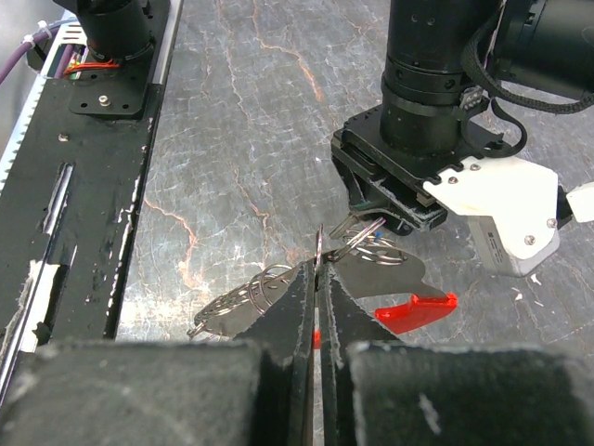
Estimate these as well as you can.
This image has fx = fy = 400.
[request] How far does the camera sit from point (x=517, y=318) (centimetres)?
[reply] 32.4
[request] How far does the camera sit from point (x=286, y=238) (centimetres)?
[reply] 35.5
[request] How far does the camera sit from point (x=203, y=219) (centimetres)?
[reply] 36.2
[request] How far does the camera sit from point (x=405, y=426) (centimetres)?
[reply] 2.9
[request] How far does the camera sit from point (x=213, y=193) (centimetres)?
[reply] 37.5
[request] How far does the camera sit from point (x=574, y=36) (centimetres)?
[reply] 16.3
